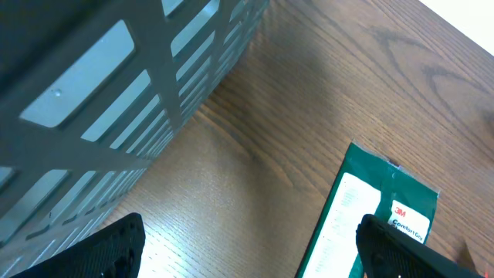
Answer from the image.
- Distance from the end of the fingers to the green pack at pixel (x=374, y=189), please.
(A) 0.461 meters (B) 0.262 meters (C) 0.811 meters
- (B)
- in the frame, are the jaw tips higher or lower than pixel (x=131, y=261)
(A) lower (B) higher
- (B)
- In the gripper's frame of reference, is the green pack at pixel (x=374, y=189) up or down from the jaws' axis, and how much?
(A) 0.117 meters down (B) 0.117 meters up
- (A)
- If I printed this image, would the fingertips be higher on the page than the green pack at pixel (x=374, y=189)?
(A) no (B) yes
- (A)
